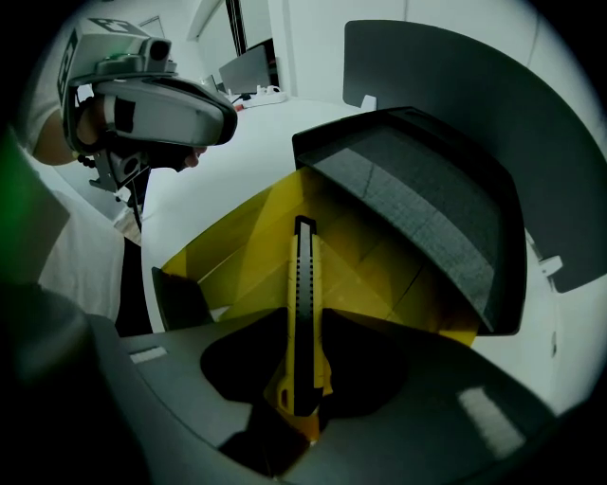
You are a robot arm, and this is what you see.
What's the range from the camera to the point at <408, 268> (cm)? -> About 11.7 centimeters.
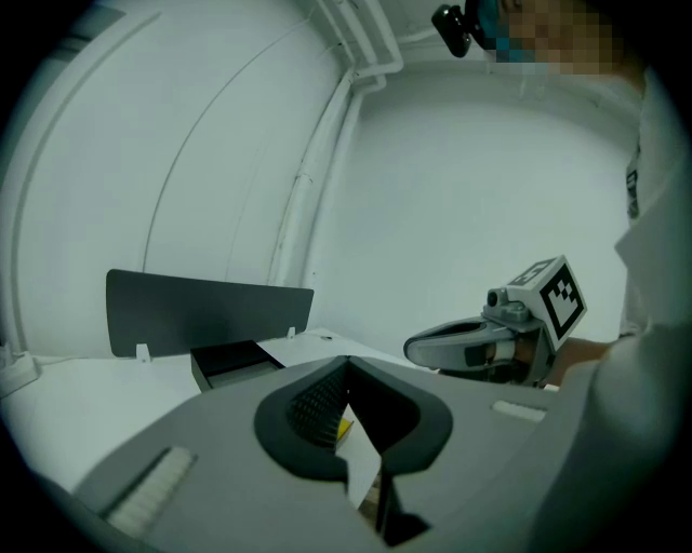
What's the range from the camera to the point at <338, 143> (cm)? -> About 93.3 centimeters.
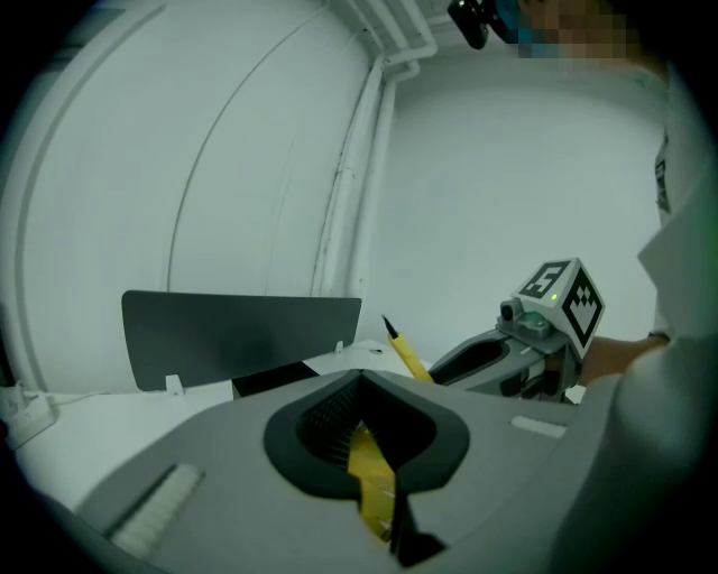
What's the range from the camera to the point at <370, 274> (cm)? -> About 99.8 centimeters.
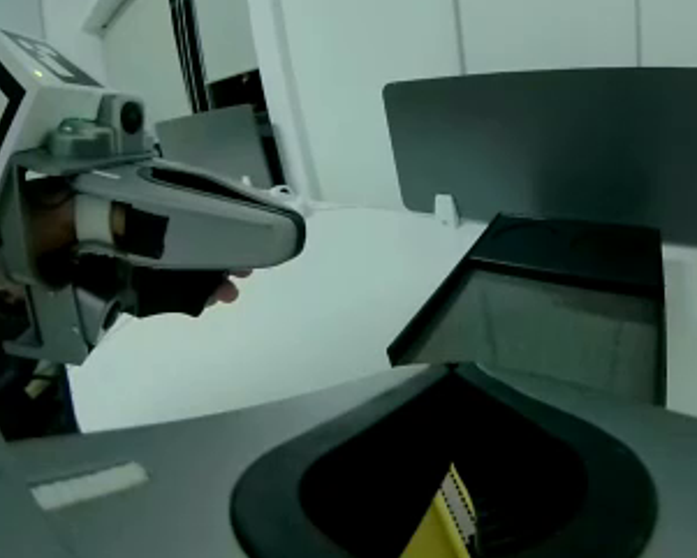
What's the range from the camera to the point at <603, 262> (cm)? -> About 28.1 centimeters.
